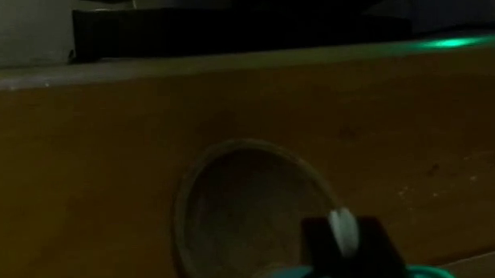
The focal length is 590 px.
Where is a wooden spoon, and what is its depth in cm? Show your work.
Position in the image: (241, 216)
Edge pixels: (172, 227), (333, 195)
Size in pixels = √((333 - 172)² + (227 - 195)²) = 164 px
Actual size ≈ 5.3 cm
Depth = focal length × actual size / size in pixels = 590 × 5.3 / 164 = 19.1 cm
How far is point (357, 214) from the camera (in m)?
0.211
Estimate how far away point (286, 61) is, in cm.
20.2
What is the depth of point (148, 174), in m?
0.183
